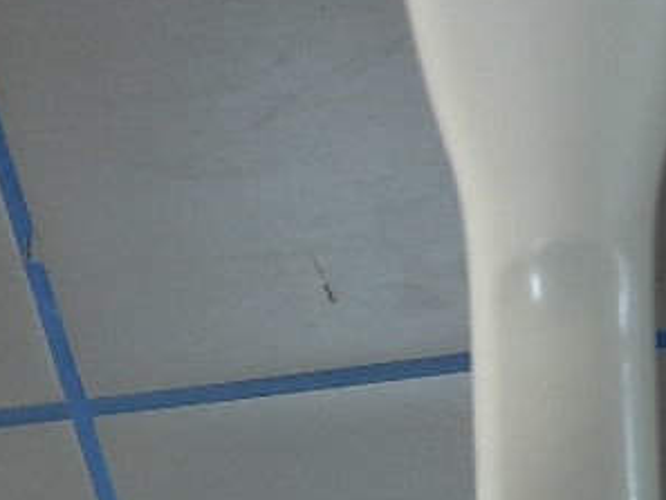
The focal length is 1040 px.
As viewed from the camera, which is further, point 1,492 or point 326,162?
point 1,492

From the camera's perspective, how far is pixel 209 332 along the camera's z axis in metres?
0.518

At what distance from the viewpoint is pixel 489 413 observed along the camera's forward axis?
0.412 ft

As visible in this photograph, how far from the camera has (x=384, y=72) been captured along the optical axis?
462mm

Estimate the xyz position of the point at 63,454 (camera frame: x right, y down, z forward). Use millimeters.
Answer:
(-137, 105, 555)

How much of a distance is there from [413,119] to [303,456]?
0.182 m

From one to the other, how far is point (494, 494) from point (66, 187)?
411mm

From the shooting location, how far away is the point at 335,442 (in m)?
0.525

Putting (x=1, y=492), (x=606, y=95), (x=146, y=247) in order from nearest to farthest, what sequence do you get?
(x=606, y=95)
(x=146, y=247)
(x=1, y=492)

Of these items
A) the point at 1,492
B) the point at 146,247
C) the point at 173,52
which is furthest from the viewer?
the point at 1,492

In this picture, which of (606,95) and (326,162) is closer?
(606,95)

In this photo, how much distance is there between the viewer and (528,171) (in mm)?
120

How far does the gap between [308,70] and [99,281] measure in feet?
0.481

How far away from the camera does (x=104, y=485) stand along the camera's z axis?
1.828 feet

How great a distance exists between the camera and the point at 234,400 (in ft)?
1.731

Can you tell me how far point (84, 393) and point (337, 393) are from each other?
5.04 inches

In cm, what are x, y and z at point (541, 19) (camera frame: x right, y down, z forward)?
(2.3, -2.6, 11.6)

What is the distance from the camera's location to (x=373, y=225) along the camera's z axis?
485mm

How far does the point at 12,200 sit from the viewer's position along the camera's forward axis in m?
0.514

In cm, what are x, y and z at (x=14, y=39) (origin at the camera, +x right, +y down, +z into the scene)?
(-13.9, -9.3, 48.8)

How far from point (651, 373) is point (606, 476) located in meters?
0.014

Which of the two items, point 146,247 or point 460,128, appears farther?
point 146,247

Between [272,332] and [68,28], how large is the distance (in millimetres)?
165
